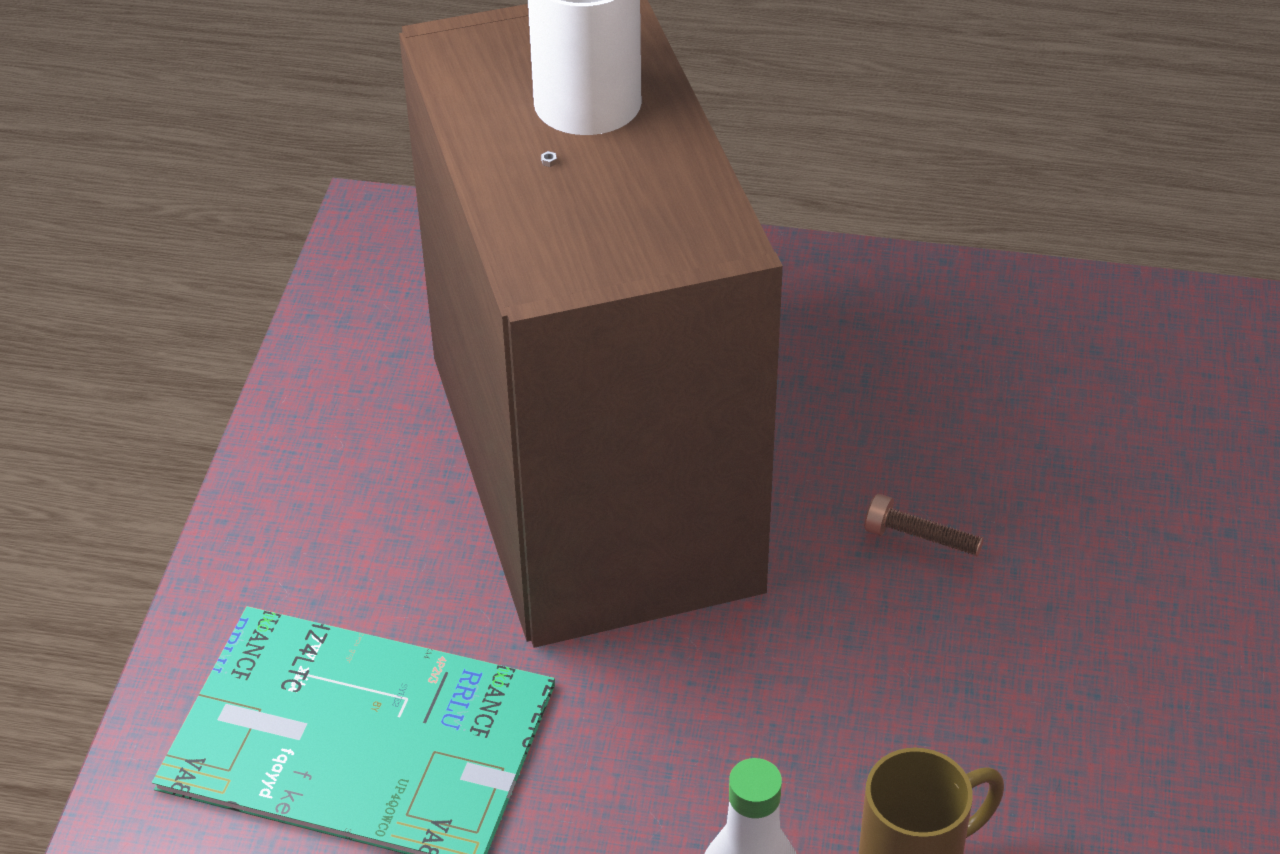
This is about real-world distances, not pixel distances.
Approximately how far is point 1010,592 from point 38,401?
5.226ft

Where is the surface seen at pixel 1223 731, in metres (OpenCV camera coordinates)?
(0.414, 0.216, 1.571)

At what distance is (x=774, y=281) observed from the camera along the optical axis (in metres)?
1.433

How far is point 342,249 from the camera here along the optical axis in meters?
1.938

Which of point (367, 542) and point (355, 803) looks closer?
point (355, 803)

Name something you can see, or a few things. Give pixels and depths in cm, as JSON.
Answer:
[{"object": "book", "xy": [357, 736], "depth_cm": 156.4}, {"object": "mug", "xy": [923, 804], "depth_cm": 148.0}]

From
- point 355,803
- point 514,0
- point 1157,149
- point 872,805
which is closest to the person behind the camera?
point 872,805

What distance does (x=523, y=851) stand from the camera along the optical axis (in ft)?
4.945

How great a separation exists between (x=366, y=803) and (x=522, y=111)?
49.1 cm

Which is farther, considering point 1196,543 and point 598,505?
point 1196,543

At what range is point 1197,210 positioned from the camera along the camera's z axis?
3.083 meters

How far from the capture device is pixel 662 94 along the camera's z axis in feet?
5.089

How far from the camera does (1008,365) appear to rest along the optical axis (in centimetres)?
182.9

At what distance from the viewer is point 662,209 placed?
4.808 ft

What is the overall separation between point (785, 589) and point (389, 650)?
11.79 inches

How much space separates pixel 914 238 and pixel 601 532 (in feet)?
5.182

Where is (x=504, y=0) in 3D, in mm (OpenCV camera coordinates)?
(-211, -664, 3446)

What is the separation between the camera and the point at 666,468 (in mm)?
1531
